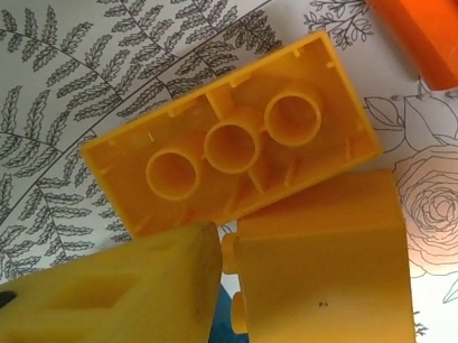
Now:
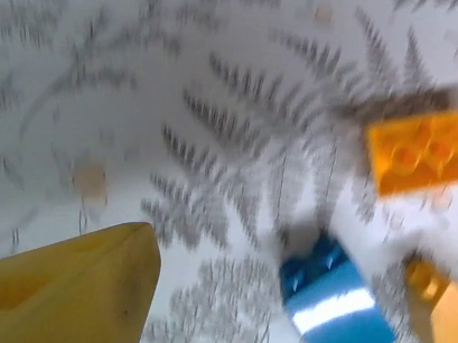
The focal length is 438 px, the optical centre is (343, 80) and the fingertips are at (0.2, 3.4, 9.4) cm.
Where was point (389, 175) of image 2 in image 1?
[156, 203]
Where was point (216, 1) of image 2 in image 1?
out of view
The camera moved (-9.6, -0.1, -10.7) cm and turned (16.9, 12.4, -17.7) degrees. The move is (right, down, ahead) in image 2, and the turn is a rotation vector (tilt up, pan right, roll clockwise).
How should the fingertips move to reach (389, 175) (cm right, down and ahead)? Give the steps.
Match in image 1: (156, 203)
Lens distortion: small
Corrected for the turn = (156, 203) rotated by (-16.9, -12.4, 17.7) degrees = (-66, 287)
Shift in x = -66 - 389 = -455 px
Pixels from centre = -66 - 343 = -409 px
Depth = (focal length * move right - pixels from centre * move ahead) / shift = (438 * (-9.6) - (-409) * (-10.7)) / (-455) = (-4204.8 - 4376.3) / (-455) = -8581.1 / (-455) = 18.9 cm
Right of the camera = (x - centre x) * depth / focal length = (389 - 343) * 18.9 / 438 = 2.0 cm
Down from the camera = (y - centre y) * depth / focal length = (175 - 80) * 18.9 / 438 = 4.1 cm
Offset = (right, down, depth) - fingertips = (2.0, 4.1, 18.9) - (0.2, 3.4, 9.4) = (1.8, 0.7, 9.5) cm
If I closed now, would that point be between the fingertips? no
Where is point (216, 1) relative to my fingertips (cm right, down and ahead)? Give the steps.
Match in image 1: out of view, so can't triangulate
Estimated depth: about 20.0 cm
Right of the camera = (x - centre x) * depth / focal length = (216 - 343) * 20.0 / 438 = -5.8 cm
Down from the camera = (y - centre y) * depth / focal length = (1 - 80) * 20.0 / 438 = -3.6 cm
Offset = (right, down, depth) - fingertips = (-5.8, -3.6, 20.0) - (0.2, 3.4, 9.4) = (-6.0, -7.0, 10.6) cm
If I closed now, would that point be between the fingertips? no
